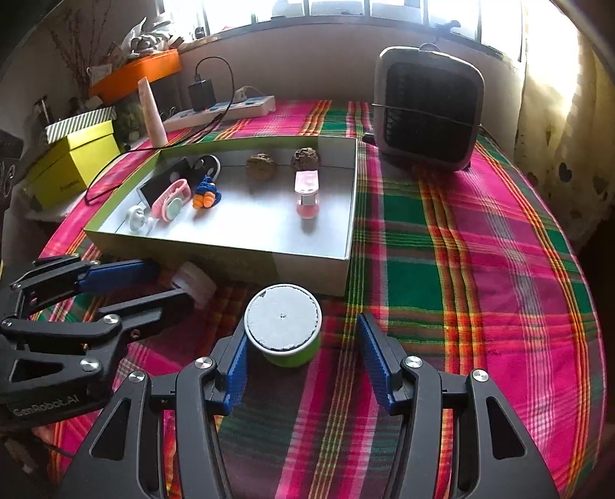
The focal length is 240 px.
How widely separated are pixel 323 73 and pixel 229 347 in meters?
0.584

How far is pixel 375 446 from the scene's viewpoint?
3.25 inches

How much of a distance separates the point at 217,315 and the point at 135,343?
0.067m

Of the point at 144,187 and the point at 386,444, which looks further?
the point at 144,187

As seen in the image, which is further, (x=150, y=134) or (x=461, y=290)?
(x=150, y=134)

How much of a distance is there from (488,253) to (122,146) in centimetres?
69.8

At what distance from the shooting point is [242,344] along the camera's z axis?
0.091m

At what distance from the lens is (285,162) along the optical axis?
0.228 metres

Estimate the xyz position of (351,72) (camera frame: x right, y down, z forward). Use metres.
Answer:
(0.106, -0.425, 0.413)

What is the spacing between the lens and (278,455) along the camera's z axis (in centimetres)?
8.3

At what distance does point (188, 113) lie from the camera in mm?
400

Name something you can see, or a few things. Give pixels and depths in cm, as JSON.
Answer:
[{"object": "green jar", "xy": [283, 326], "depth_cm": 9.7}]

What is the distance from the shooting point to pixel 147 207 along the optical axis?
0.698 feet

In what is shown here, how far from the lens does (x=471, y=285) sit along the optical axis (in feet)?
0.434

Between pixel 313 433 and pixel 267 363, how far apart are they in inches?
1.76

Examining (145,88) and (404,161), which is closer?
(404,161)

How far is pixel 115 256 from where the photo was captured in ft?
0.560

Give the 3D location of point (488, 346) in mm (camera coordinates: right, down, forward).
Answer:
(111, 54, 104)
